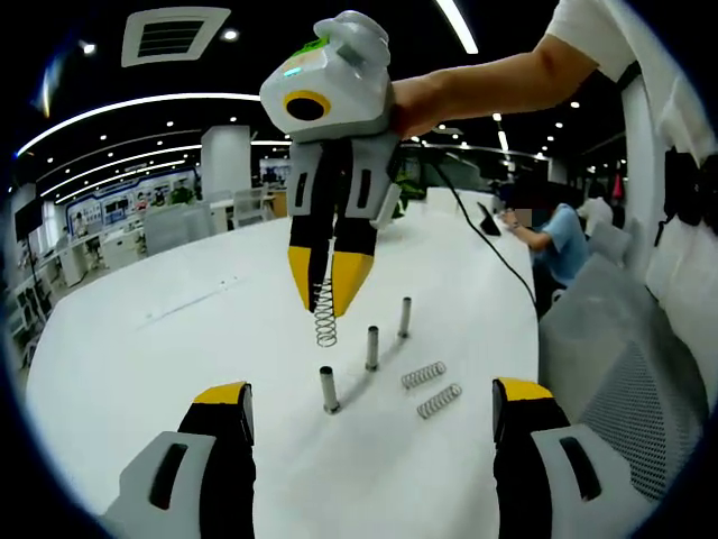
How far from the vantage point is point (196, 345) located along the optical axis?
278 mm

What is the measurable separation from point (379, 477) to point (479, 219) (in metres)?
1.398

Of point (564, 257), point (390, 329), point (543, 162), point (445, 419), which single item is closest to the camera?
point (445, 419)

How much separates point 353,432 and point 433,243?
2.239ft

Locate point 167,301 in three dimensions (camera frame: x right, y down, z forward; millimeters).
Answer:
(-441, 60, 380)

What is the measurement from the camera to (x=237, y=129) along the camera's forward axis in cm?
431.1

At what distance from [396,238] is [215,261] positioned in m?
0.601

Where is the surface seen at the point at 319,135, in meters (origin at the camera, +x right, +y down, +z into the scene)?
(-0.035, -0.099, 0.146)

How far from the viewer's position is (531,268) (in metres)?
0.573

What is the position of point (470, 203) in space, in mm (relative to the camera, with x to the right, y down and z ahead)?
(664, -457, 1401)

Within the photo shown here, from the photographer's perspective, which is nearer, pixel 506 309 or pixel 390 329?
pixel 390 329

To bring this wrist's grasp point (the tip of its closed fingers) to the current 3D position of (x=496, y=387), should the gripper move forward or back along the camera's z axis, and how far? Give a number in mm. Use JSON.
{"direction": "back", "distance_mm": 20}

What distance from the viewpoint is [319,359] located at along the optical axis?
28.1cm

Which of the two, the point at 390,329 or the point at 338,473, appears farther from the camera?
the point at 390,329

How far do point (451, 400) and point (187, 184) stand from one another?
6.445 m

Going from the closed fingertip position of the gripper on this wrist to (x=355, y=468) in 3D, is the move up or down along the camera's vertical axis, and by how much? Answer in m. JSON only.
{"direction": "down", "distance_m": 0.106}

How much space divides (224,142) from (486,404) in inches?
243.80

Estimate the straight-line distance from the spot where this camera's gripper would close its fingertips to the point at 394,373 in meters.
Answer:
0.160

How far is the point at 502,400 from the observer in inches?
3.19

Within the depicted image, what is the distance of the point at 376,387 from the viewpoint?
0.242m

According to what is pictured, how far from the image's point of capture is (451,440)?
0.567ft

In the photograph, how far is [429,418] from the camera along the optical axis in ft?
0.659

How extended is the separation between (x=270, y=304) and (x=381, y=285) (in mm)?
220

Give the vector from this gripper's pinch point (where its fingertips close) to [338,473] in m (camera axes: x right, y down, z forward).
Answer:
(-0.029, 0.108, 0.030)

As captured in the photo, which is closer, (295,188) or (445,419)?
(295,188)

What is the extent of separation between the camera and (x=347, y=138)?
150 mm

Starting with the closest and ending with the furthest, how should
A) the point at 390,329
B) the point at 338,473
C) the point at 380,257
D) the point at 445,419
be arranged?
the point at 338,473 < the point at 445,419 < the point at 390,329 < the point at 380,257
